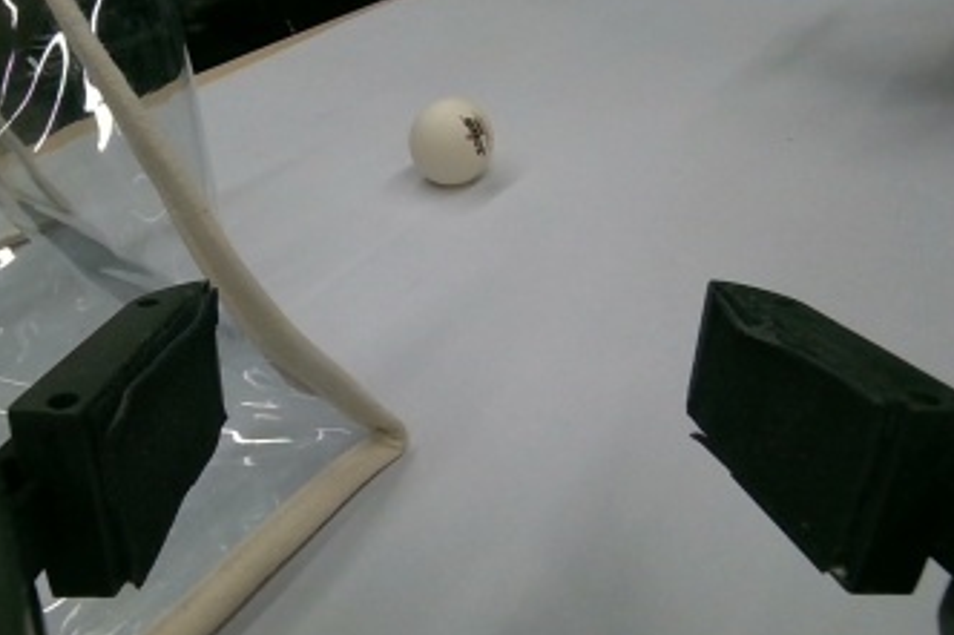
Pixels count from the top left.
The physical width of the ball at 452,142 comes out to 0.039 meters.
